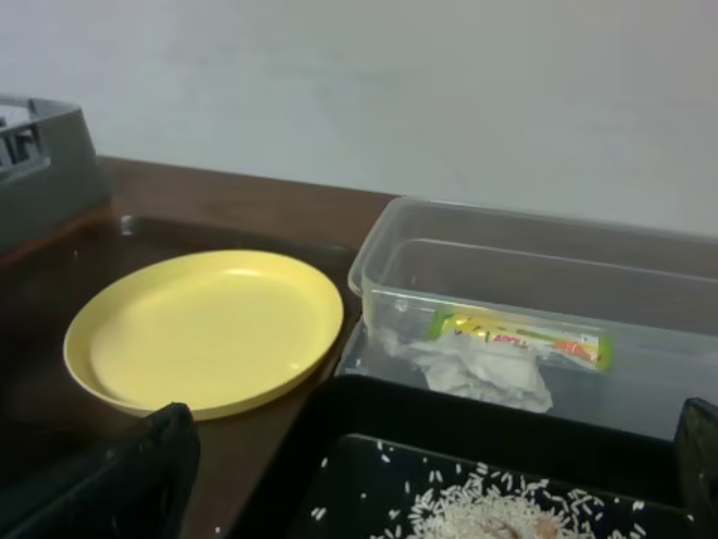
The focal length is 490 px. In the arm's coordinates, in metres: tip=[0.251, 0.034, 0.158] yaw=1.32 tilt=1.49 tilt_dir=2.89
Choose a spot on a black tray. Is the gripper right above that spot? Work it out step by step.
Black tray: at (446, 428)
Spot straight below the gripper: below the image
Offset right in the image: about 0.018 m
Offset up in the image: about 0.136 m
Image right, in the arm's axes = (cos(yaw), sin(yaw)) = (cos(1.32), sin(1.32)) = (0.248, 0.969)
Image up, in the arm's axes = (-sin(yaw), cos(yaw)) = (-0.969, 0.248)
Move = offset right * image right + offset up * image up = 0.018 * (0.248, 0.969) + 0.136 * (-0.969, 0.248) = (-0.127, 0.051) m
Target = tip + move = (0.251, 0.034) + (-0.127, 0.051) = (0.124, 0.085) m
Length of the move = sqrt((-0.127)^2 + 0.051^2) = 0.137 m
Lined up (within 0.02 m)? 0.137 >= 0.02, so no
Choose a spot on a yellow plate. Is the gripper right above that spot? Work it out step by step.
Yellow plate: at (207, 334)
Spot straight below the gripper: below the image
Offset right in the image: about -0.157 m
Offset up in the image: about 0.224 m
Image right, in the arm's axes = (cos(yaw), sin(yaw)) = (cos(1.32), sin(1.32)) = (0.248, 0.969)
Image up, in the arm's axes = (-sin(yaw), cos(yaw)) = (-0.969, 0.248)
Move = offset right * image right + offset up * image up = -0.157 * (0.248, 0.969) + 0.224 * (-0.969, 0.248) = (-0.256, -0.097) m
Target = tip + move = (0.251, 0.034) + (-0.256, -0.097) = (-0.005, -0.063) m
Length of the move = sqrt((-0.256)^2 + (-0.097)^2) = 0.274 m
Lined up (within 0.02 m)? 0.274 >= 0.02, so no
